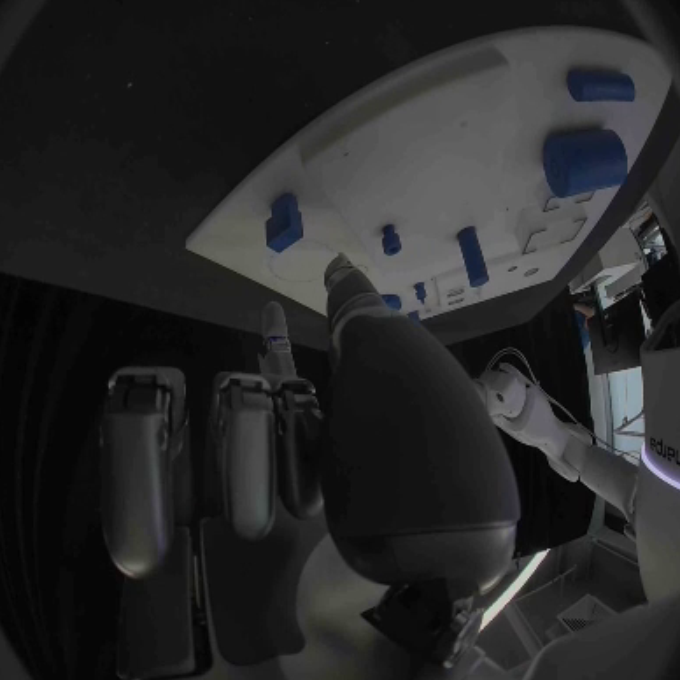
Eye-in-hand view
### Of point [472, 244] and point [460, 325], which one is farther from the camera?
point [460, 325]

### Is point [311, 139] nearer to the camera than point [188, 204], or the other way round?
point [311, 139]

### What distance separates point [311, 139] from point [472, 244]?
0.138 m

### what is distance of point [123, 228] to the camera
0.121 m

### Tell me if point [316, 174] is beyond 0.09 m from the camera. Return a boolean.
true

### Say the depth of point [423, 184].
0.129 m

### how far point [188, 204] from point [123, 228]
0.059 m

